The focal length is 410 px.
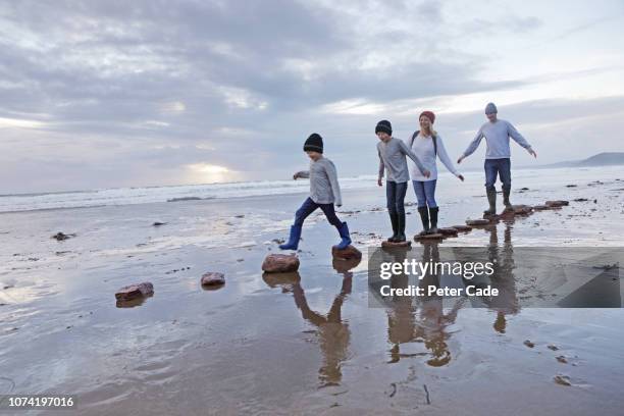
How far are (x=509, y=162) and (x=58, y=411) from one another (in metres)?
9.83

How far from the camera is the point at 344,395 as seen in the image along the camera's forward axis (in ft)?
7.39

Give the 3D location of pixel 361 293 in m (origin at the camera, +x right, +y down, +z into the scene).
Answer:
(0.52, 0.89, 4.34)

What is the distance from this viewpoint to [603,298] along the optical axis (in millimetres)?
3674

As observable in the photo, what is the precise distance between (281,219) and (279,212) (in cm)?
243

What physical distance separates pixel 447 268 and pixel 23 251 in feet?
28.0

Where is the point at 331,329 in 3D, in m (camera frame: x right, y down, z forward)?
(0.16, 0.97, 3.30)

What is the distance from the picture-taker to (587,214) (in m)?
9.27

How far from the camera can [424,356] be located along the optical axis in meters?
2.68

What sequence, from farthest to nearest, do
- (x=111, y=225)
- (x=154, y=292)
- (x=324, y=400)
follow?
(x=111, y=225) > (x=154, y=292) > (x=324, y=400)

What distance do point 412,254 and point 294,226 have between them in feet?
6.31

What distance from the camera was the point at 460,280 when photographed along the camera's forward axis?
463 centimetres

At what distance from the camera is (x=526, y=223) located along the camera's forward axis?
27.9 feet

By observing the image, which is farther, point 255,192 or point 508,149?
point 255,192

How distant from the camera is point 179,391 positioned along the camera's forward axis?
2.44m

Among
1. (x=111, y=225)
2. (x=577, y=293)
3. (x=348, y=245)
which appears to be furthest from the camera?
(x=111, y=225)

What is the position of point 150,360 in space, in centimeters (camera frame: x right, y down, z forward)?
(-113, 107, 290)

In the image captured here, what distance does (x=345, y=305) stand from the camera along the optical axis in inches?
156

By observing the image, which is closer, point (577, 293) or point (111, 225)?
point (577, 293)

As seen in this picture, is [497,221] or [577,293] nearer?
[577,293]

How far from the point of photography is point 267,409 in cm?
217

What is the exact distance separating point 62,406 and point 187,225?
9749 millimetres

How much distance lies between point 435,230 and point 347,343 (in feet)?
16.5
